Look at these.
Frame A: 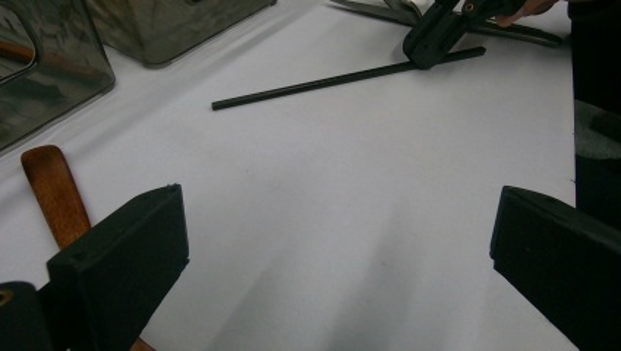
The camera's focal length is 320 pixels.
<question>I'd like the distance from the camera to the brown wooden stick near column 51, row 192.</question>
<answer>13.9 cm</answer>
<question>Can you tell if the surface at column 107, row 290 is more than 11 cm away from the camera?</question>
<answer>no</answer>
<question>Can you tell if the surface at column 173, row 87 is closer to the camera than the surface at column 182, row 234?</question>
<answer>no</answer>
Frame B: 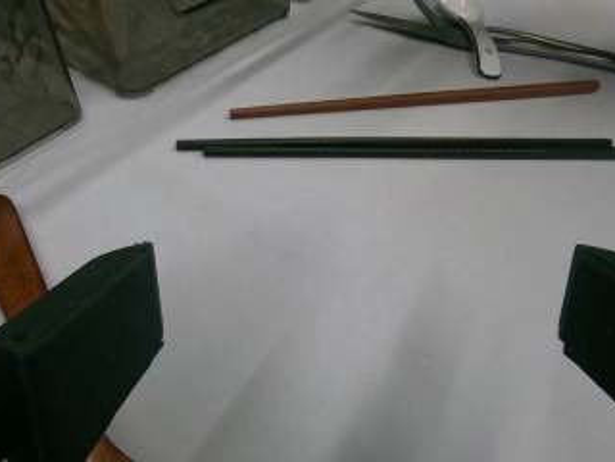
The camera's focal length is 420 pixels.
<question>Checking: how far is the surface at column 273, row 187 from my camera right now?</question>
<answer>18.8 cm</answer>
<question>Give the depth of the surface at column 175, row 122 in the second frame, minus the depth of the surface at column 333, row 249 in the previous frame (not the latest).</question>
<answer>6.4 cm</answer>
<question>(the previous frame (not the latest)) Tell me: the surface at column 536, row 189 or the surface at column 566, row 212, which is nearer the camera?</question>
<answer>the surface at column 566, row 212</answer>
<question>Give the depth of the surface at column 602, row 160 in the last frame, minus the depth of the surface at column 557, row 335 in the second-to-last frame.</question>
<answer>9.6 cm</answer>
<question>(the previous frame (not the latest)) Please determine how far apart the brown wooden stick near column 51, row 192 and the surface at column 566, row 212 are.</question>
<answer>18.3 cm</answer>
